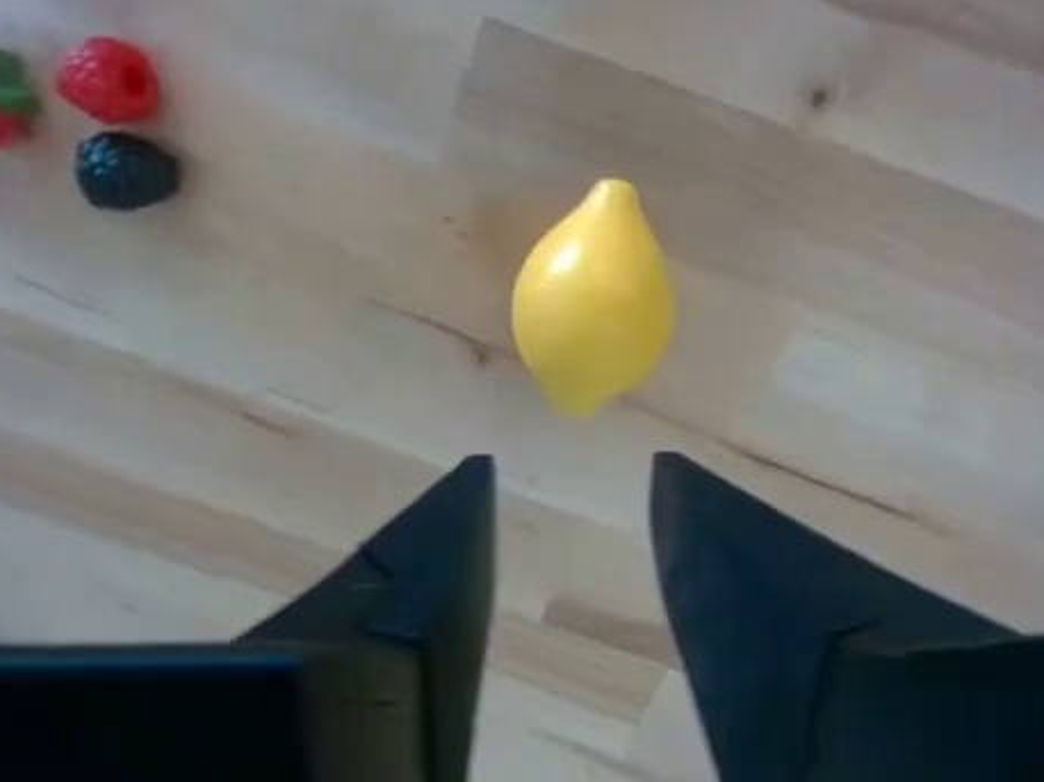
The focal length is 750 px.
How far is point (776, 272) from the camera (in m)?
0.215
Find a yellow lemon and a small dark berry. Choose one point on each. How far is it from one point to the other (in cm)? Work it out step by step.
Yellow lemon: pixel (591, 292), depth ≈ 18.5 cm
Small dark berry: pixel (128, 169), depth ≈ 20.8 cm
Difference in the image plane ≈ 13.3 cm
Depth difference = 20.8 - 18.5 = 2.3 cm
Distance = sqrt(difference in the image plane^2 + depth difference^2) = sqrt(13.3^2 + 2.3^2) = 13.5 cm
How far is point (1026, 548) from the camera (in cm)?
23.3
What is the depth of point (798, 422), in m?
0.228
